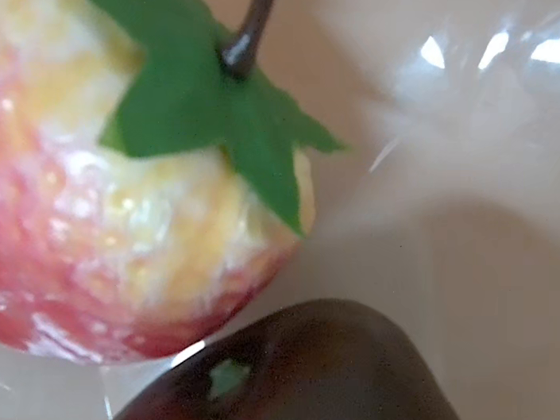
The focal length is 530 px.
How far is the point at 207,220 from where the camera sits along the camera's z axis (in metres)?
0.070

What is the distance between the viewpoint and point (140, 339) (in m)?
0.080

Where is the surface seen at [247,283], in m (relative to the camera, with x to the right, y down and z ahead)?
(-0.005, 0.011, 0.080)

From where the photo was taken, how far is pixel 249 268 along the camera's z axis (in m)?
0.078

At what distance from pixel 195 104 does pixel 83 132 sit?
0.014 m

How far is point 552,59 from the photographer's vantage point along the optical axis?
82 mm

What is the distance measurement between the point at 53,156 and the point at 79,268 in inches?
0.56

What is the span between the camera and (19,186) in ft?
0.223

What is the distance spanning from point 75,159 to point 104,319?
0.023m

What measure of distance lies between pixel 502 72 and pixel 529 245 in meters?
0.027

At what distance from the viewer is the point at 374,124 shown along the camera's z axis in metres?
0.088

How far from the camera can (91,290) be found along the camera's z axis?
0.073 meters

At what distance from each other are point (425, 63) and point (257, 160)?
32 mm

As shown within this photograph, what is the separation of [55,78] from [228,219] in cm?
2.5

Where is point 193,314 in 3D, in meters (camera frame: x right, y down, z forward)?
(-0.013, 0.015, 0.078)

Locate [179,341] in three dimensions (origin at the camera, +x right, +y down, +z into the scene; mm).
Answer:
(-15, 19, 81)

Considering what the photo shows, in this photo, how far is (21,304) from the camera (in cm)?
7.7

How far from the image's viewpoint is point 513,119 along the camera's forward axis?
85mm
